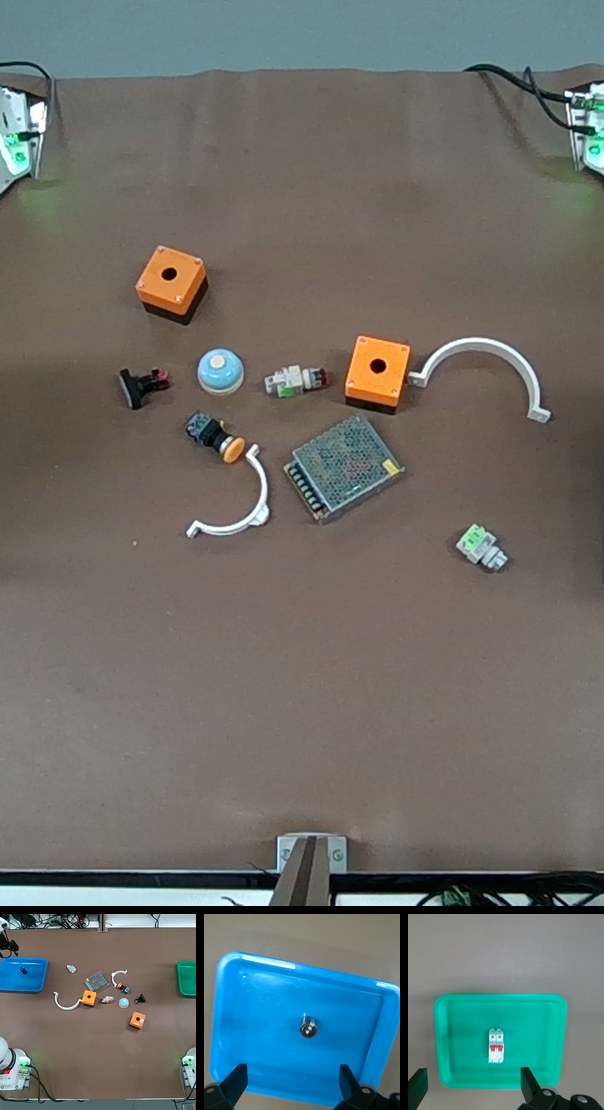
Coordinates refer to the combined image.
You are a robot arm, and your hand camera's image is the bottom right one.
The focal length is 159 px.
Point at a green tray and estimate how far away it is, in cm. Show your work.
Location: (447, 1037)
Endpoints: (436, 1041), (563, 1041)
Apparent size = 563 - 436 = 127 px
Physical size ~ 33.4 cm
Depth = focal length * physical size / apparent size = 159 * 33.4 / 127 = 41.8 cm
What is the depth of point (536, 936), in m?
0.38
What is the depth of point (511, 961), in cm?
39.6
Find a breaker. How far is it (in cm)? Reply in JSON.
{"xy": [496, 1045], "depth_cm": 37.3}
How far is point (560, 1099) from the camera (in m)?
0.10
